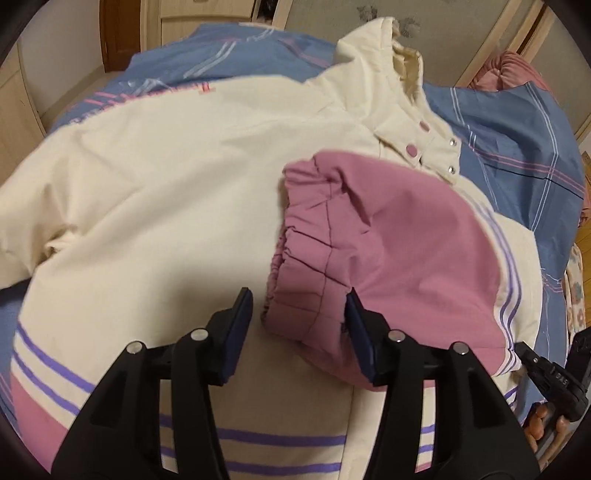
the point at 474,198 camera distance (centimetres) ... 23.5
the pink cuff seen at 306,280 depth (from camera) (centimetres) ... 10.7
more remote of the point at 235,314 and the point at 232,51 ... point at 232,51
distance camera to the point at 279,324 (centimetres) ... 10.7
the point at 466,145 depth estimate (centimetres) ... 41.1
camera proximity the point at 381,266 vs the point at 188,69 ... point at 381,266
